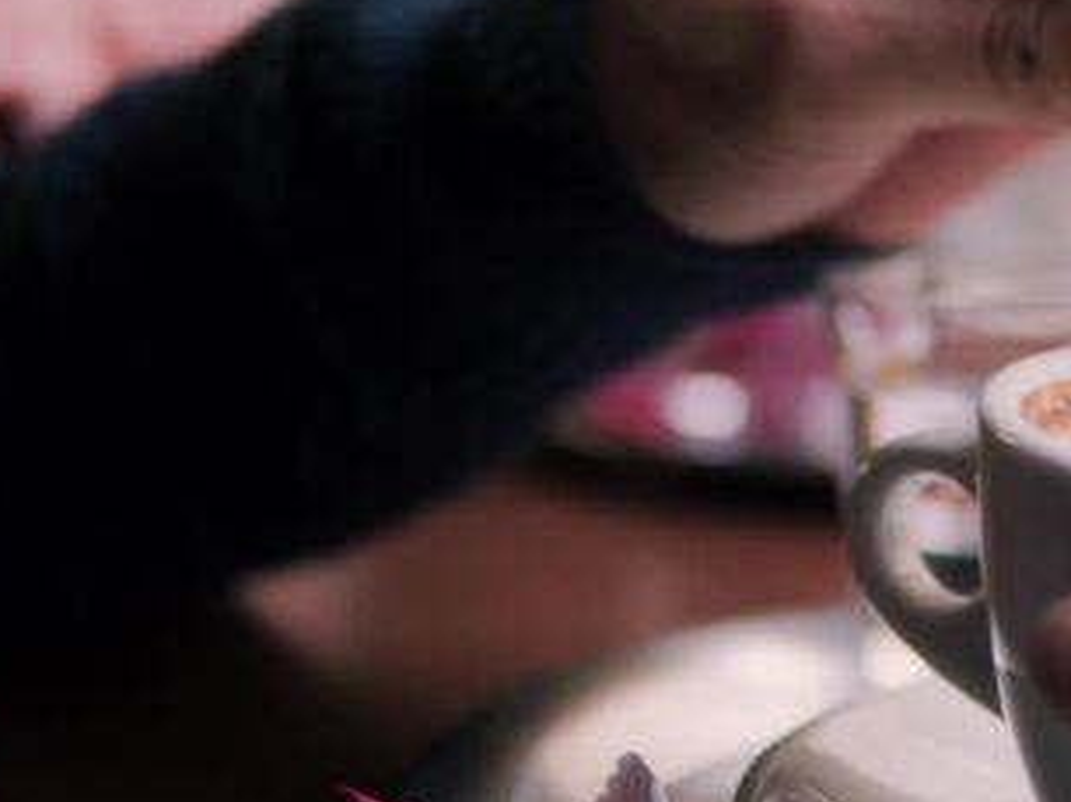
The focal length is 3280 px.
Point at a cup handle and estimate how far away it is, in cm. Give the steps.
Pixel: (908, 572)
Opposite edges: (890, 443), (978, 702)
Size in pixels = √((978 - 890)² + (702 - 443)²) = 274 px
Physical size ≈ 3.8 cm
Depth = focal length × physical size / size in pixels = 3280 × 3.8 / 274 = 45.5 cm
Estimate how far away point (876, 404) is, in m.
0.58
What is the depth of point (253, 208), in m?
0.57
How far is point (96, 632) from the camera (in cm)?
56.6
